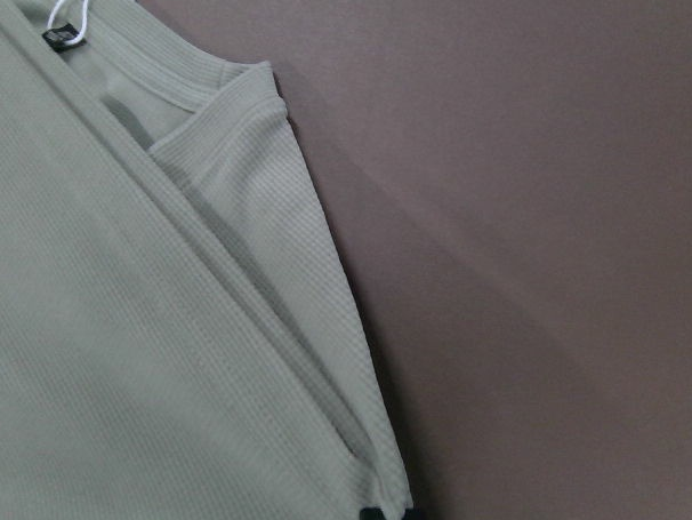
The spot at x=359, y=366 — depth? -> Maybe 17.4cm.
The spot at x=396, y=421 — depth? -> Maybe 19.5cm.
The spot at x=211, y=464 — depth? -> Maybe 18.9cm.
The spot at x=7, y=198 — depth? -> Maybe 23.1cm.
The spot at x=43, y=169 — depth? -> Maybe 22.8cm.
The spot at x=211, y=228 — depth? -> Maybe 21.1cm.
